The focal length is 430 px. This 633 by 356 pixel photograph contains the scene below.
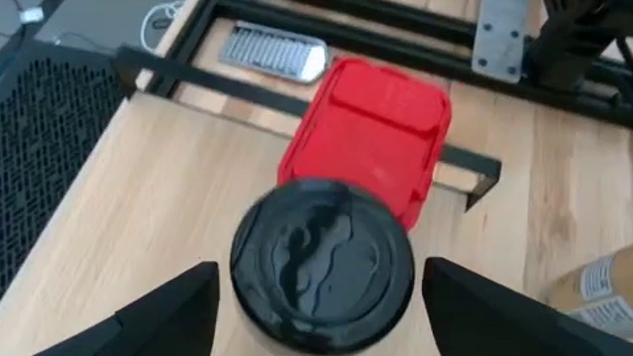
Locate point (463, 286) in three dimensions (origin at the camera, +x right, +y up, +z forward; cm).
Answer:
(3.0, -2.2, 8.7)

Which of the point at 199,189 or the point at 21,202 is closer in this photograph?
the point at 199,189

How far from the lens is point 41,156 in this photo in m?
0.58

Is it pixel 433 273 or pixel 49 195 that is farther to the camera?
pixel 49 195

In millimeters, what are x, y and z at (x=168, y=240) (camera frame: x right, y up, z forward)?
(-74, -31, 207)

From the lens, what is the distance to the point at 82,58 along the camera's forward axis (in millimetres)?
676

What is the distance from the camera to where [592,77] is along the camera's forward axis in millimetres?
486

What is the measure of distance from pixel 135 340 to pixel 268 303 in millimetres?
38

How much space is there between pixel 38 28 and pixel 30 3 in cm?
13.9

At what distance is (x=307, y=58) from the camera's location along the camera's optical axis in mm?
469

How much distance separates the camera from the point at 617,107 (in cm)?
47.0

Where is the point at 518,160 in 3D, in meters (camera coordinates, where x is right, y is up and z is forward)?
(0.204, 0.017, 0.447)

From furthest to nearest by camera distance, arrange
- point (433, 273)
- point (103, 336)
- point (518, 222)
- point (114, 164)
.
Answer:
1. point (518, 222)
2. point (114, 164)
3. point (433, 273)
4. point (103, 336)

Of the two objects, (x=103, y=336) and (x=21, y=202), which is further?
(x=21, y=202)

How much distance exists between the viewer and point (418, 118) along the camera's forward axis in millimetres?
155

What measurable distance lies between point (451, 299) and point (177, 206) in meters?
0.16

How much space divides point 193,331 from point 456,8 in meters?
0.55

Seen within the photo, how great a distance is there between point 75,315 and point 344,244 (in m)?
0.15

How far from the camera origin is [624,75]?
1.588ft

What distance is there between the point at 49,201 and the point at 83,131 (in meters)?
0.12

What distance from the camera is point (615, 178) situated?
45.0 cm

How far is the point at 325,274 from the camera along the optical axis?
0.10 meters

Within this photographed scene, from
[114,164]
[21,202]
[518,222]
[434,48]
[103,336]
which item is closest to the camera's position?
[103,336]
